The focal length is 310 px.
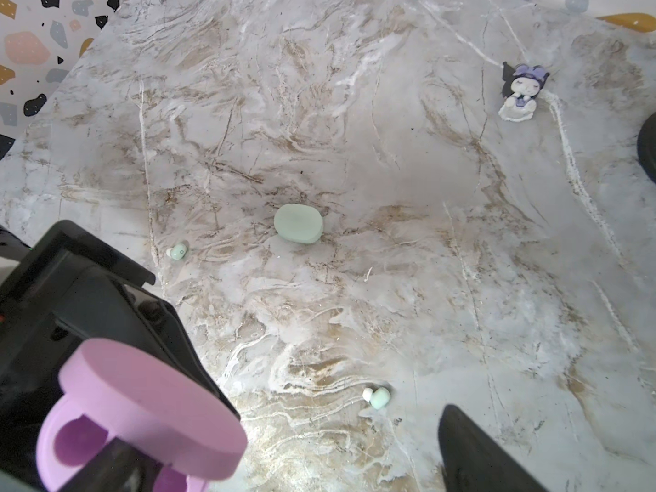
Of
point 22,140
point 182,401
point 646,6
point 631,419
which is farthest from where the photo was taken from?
point 22,140

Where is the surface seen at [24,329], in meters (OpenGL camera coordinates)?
(-0.112, -0.029, -0.103)

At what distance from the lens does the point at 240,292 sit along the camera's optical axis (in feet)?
1.232

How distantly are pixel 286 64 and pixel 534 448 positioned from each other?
51.8 centimetres

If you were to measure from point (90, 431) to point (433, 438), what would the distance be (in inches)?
12.19

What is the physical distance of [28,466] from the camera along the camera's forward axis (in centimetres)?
9.6

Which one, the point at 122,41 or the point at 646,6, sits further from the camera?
the point at 122,41

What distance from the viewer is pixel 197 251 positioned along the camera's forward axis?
396 mm

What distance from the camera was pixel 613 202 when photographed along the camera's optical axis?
352 mm

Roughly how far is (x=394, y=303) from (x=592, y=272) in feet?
0.648

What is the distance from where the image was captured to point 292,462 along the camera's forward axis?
1.064ft

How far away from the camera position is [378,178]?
39.1 centimetres

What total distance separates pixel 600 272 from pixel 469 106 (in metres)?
0.221

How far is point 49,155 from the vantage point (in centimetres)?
46.9

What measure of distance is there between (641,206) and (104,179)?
67.3cm

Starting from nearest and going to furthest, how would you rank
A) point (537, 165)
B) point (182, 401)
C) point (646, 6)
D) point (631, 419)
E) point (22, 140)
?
point (182, 401) < point (631, 419) < point (537, 165) < point (646, 6) < point (22, 140)

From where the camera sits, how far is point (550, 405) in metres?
0.313

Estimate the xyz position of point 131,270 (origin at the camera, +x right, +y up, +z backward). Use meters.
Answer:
(-0.104, -0.012, -0.153)

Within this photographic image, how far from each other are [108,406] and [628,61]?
56.2 centimetres

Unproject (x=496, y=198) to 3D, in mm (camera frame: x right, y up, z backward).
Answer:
(188, 50, -367)

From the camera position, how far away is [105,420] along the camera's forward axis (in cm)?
7.4

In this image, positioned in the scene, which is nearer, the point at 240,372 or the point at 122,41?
the point at 240,372

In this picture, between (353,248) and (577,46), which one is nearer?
(353,248)
